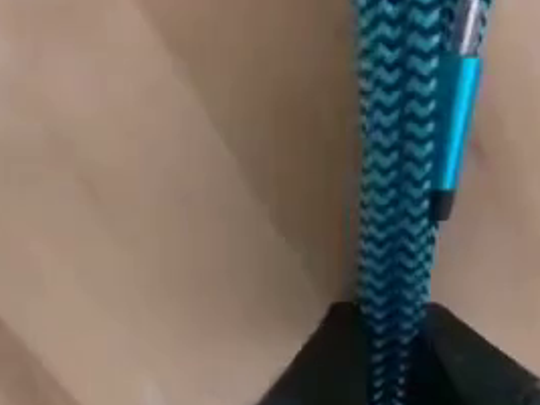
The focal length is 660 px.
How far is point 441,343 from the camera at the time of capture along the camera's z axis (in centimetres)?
8.6

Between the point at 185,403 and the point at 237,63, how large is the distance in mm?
58

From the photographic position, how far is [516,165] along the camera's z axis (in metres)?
0.104

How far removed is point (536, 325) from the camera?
11.3cm

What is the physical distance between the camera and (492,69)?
0.100 metres

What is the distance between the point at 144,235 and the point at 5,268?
2.2cm

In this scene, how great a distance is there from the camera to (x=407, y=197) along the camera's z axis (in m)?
0.090

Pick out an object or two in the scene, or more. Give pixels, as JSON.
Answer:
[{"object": "teal cable", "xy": [399, 112]}]

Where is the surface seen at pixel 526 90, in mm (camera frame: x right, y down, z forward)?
(41, -18, 101)

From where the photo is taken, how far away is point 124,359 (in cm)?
11.1

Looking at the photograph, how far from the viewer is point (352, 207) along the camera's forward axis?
0.105m

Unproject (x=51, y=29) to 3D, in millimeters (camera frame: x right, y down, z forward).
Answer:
(-30, -24, 95)

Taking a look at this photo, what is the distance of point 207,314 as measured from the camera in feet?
0.358

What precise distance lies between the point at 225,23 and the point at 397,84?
0.088 ft

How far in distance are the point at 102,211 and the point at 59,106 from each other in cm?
1.7
